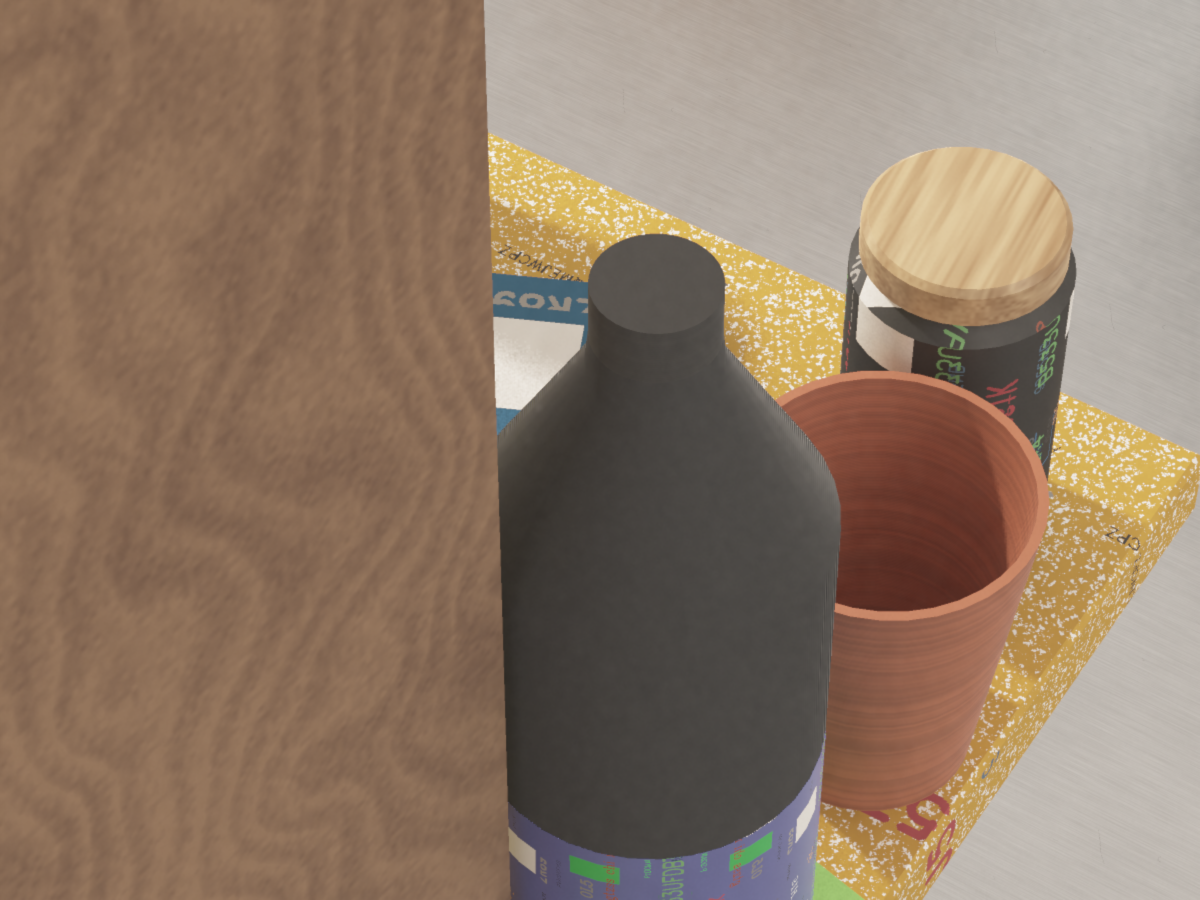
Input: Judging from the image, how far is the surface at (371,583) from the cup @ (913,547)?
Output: 0.350 metres.
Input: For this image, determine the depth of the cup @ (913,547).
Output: 1.130 metres.
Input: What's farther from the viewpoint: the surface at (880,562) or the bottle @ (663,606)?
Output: The surface at (880,562).
